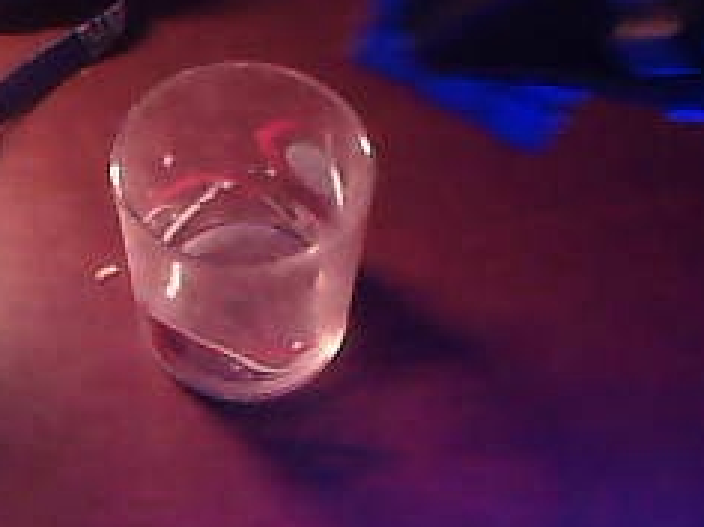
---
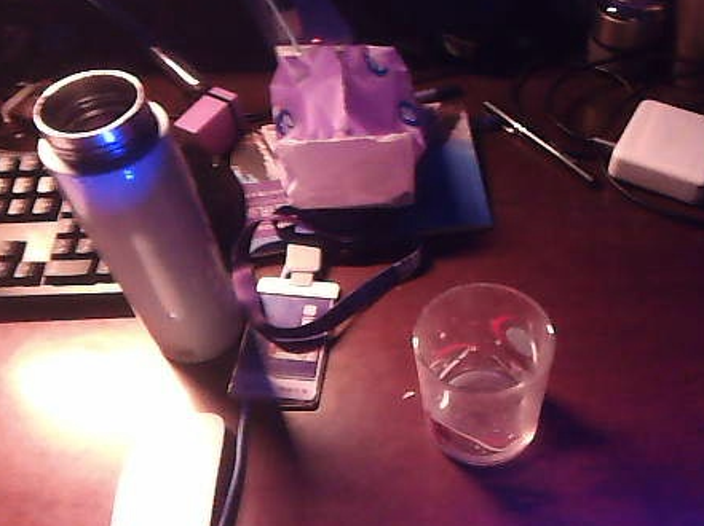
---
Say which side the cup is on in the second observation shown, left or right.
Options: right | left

right

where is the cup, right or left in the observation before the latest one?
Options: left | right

left

